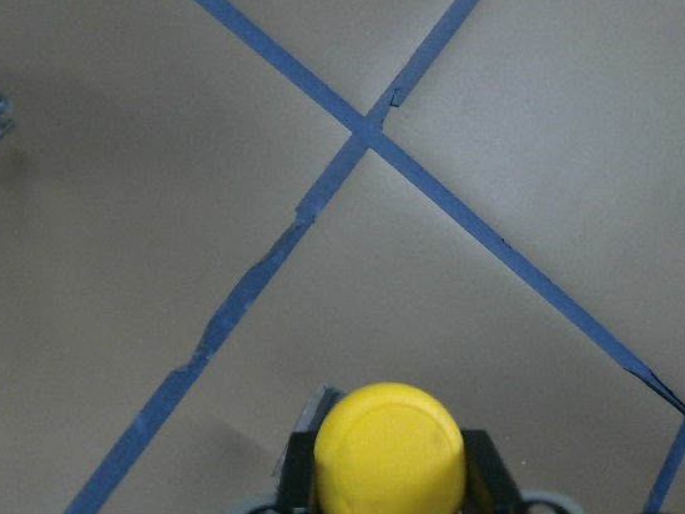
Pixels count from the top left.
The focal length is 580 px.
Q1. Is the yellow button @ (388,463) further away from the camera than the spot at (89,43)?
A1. No.

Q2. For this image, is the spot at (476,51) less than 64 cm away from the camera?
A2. Yes.

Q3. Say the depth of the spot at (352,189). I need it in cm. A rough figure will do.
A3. That's 26 cm.

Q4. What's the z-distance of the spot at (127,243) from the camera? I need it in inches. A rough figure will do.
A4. Roughly 9 in.

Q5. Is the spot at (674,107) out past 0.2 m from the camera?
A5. Yes.

